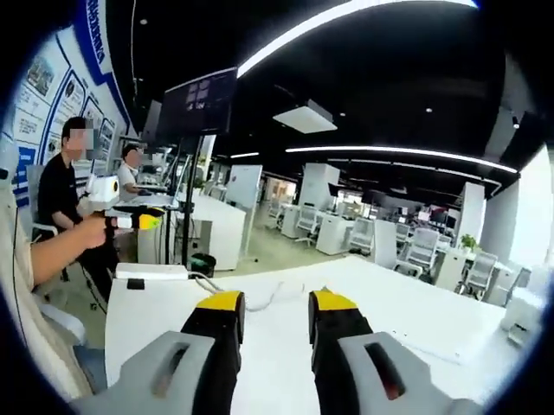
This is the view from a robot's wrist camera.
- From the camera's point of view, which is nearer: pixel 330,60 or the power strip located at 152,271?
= power strip located at 152,271
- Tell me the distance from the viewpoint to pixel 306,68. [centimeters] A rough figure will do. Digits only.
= 194
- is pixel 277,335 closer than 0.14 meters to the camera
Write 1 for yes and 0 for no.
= 0
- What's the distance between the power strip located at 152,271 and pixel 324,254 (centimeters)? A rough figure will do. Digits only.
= 349
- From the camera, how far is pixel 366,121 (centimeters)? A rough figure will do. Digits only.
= 297
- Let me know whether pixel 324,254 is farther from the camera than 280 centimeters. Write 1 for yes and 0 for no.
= 1
